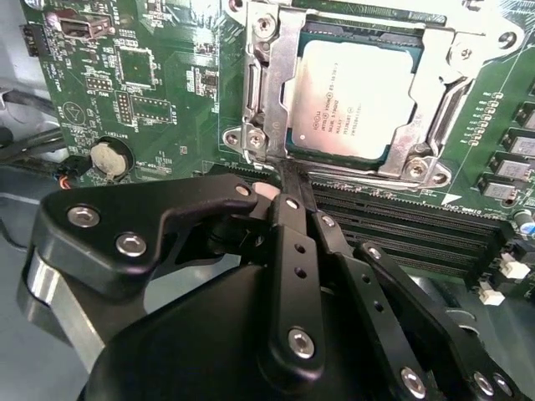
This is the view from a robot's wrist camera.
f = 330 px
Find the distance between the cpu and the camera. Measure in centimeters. That's 12.5 centimeters.
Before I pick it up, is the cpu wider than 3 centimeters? Yes.
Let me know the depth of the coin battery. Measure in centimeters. I'd say 17.3 centimeters.
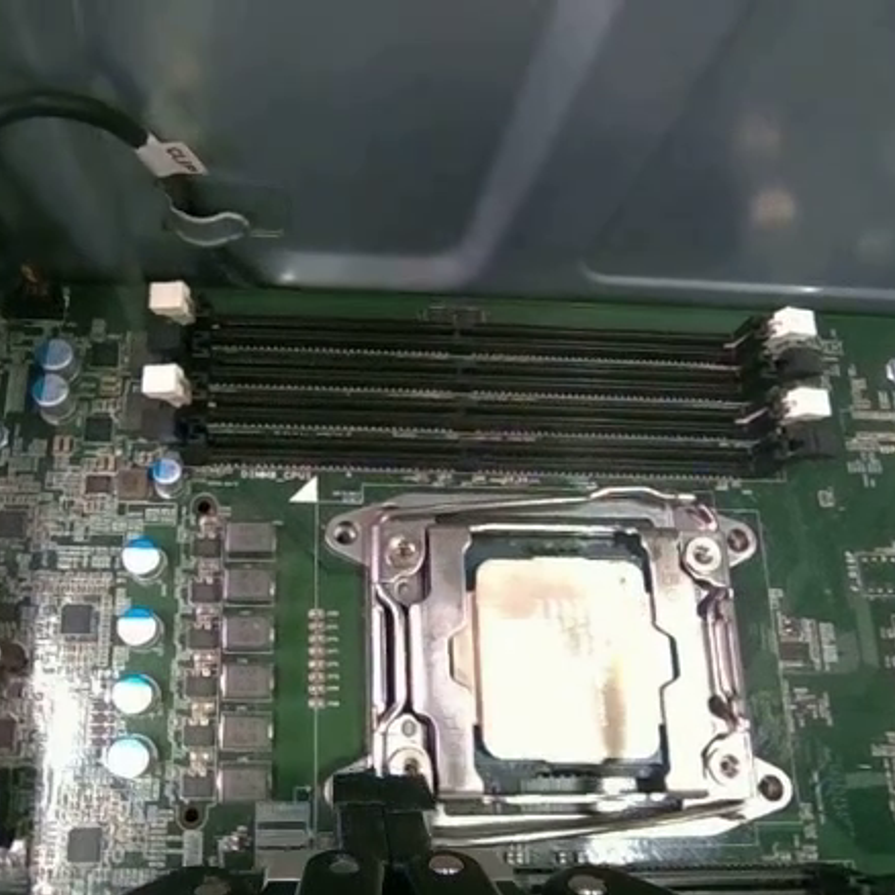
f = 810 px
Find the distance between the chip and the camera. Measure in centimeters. That's 17.6 centimeters.
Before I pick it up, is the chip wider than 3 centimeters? Yes.
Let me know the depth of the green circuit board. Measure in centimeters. I'd say 17.8 centimeters.
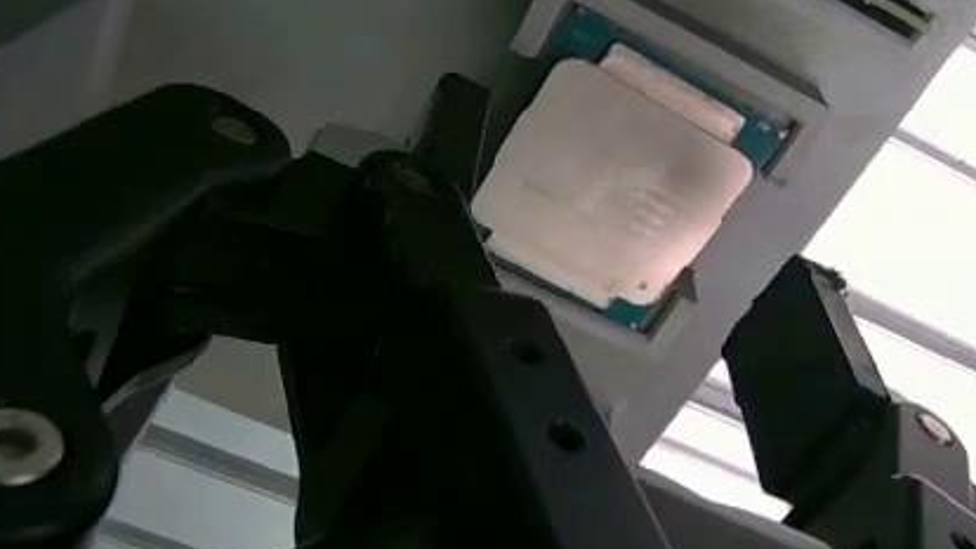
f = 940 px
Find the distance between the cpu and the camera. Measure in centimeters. That's 17.5 centimeters.
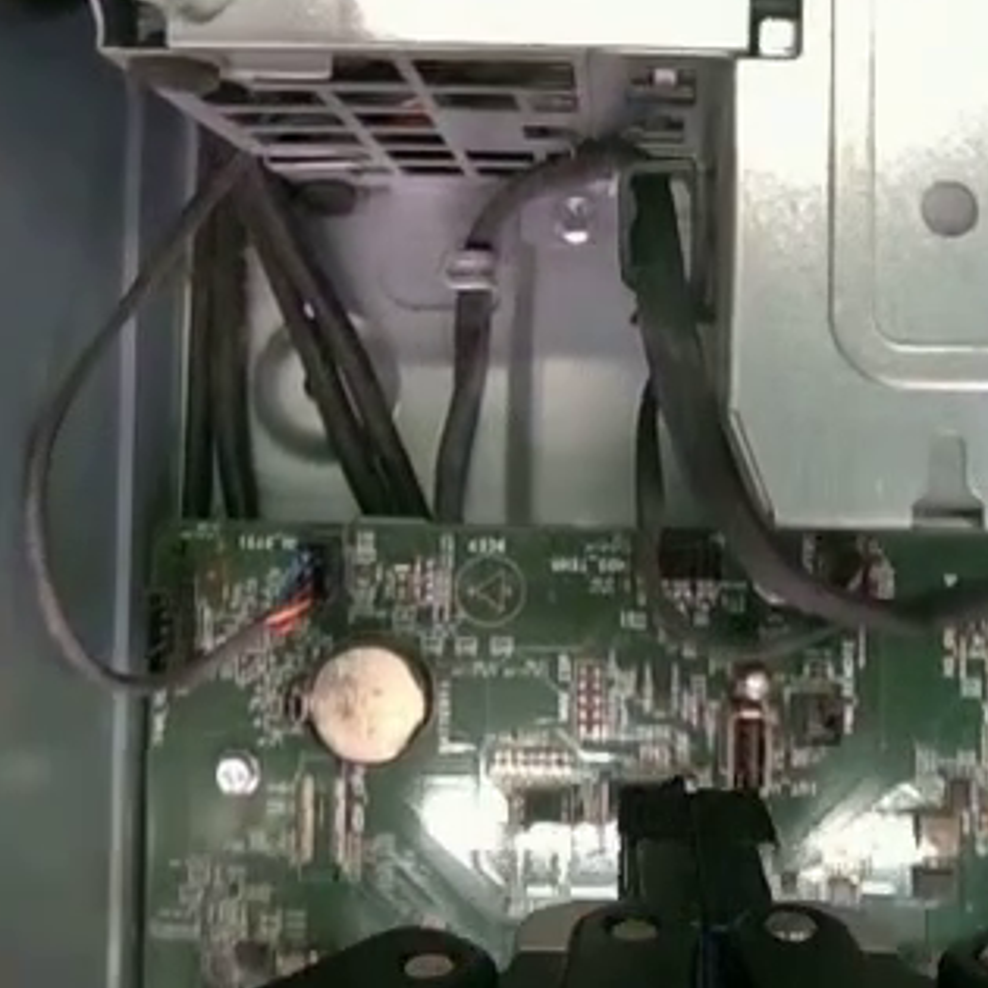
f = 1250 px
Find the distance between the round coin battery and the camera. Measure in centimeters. That's 21.4 centimeters.
